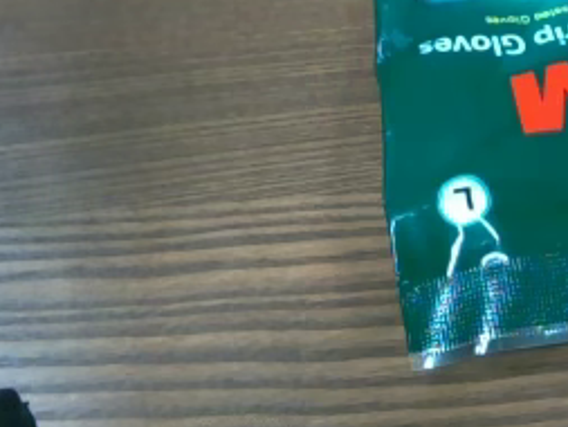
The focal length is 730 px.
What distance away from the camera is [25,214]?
248mm

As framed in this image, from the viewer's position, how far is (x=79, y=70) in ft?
0.889

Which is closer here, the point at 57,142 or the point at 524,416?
the point at 524,416

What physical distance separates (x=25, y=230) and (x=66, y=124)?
1.51 inches

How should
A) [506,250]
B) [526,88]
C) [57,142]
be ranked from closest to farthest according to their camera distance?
[506,250] → [526,88] → [57,142]

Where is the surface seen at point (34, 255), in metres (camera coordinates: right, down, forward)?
(-0.072, 0.012, 0.242)

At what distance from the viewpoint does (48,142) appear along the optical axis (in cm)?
25.9

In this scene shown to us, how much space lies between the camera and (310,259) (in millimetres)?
234

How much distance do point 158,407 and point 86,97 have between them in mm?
109

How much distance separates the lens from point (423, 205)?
213 millimetres

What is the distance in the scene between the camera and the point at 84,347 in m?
0.229

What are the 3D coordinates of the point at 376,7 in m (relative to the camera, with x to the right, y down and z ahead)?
(0.033, -0.074, 0.260)

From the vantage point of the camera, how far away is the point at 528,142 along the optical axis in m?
0.214

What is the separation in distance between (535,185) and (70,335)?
142mm

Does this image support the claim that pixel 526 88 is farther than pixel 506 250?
Yes

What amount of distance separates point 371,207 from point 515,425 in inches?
3.20

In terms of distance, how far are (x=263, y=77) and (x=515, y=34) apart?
9.0cm

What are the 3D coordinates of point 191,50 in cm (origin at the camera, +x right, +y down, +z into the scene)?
(-3.1, -5.9, 27.2)

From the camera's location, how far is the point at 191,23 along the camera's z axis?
0.909 feet

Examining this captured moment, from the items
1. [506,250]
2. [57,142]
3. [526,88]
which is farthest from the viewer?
[57,142]

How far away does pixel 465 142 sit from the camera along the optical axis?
0.219 meters

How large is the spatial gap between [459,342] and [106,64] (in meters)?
0.157

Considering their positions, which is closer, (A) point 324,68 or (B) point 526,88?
(B) point 526,88
